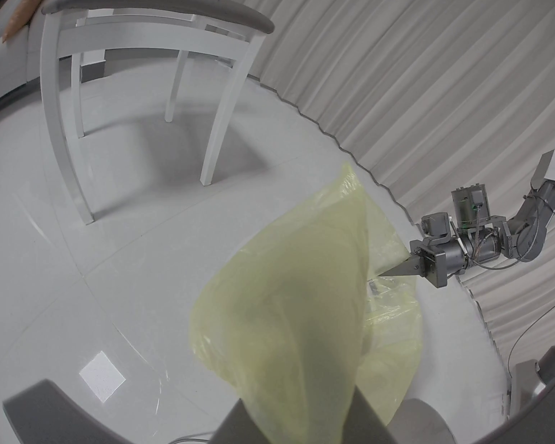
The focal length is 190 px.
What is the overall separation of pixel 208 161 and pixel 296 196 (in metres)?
0.35

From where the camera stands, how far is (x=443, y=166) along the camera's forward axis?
0.91 metres

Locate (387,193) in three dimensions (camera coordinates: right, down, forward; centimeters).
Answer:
(84.4, -23.1, 128.7)

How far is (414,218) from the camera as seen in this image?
117.9 centimetres

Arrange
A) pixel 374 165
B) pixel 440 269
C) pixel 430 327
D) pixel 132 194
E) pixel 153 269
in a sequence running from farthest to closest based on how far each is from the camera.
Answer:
pixel 374 165 > pixel 430 327 > pixel 132 194 > pixel 153 269 > pixel 440 269

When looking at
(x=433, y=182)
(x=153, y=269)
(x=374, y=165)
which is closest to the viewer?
(x=153, y=269)

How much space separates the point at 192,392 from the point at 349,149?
152.8 centimetres

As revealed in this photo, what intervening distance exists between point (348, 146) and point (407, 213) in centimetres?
69.5

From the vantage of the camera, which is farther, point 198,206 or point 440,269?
point 198,206

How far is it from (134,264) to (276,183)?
0.53 metres

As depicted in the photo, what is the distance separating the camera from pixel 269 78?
1.32 meters

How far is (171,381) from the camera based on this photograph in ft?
0.81

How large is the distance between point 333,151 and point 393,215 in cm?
59.7

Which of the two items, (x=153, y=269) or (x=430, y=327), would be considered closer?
(x=153, y=269)

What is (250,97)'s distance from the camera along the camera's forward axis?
1.13 m

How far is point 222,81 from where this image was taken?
44.38 inches

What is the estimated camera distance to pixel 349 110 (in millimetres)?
1169

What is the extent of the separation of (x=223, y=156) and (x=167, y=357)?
0.63m

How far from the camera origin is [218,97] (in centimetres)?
93.9

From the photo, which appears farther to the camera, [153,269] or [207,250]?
[207,250]

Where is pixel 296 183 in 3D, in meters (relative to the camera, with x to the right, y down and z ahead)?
(0.079, -0.163, 0.774)

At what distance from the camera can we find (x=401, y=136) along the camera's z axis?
104.7 cm

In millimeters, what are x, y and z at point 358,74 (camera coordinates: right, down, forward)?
(521, -1018, 1009)
